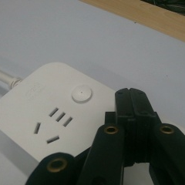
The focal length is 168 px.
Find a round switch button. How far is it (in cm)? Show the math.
Position in the image: (81, 93)
Edge pixels: (71, 93), (91, 93)
Size in the image = 91 - 71 = 20 px
True size ≈ 1.4 cm
Distance = focal length * true size / size in the image = 168 * 1.4 / 20 = 11.8 cm
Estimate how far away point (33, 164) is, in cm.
12.1
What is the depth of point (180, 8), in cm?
155.9
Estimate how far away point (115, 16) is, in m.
0.24
